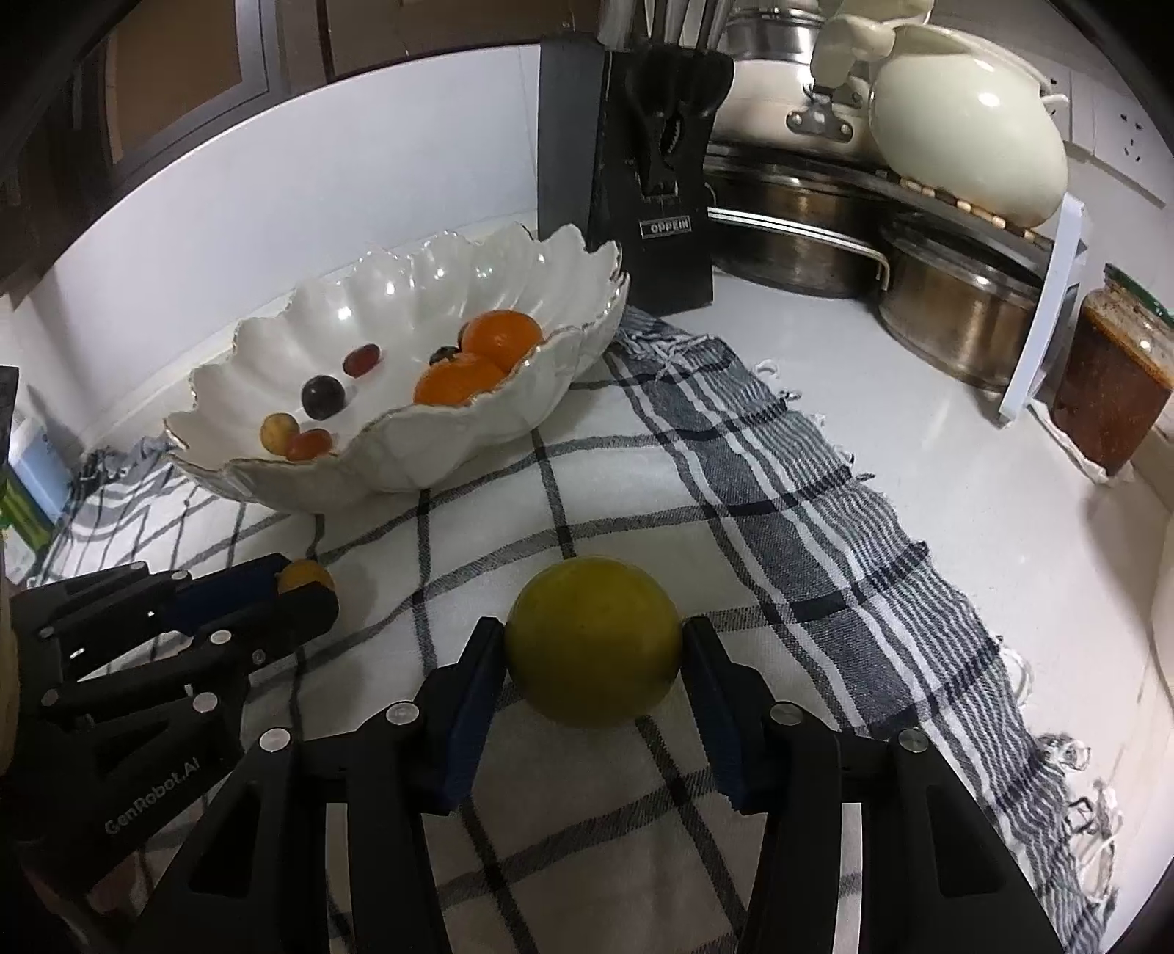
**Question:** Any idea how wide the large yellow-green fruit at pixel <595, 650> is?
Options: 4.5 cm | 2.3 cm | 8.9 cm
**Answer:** 4.5 cm

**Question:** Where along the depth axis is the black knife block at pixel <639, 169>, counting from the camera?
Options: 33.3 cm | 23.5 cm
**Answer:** 23.5 cm

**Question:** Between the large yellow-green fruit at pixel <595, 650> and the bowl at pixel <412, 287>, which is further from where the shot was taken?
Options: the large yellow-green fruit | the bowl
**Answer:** the bowl

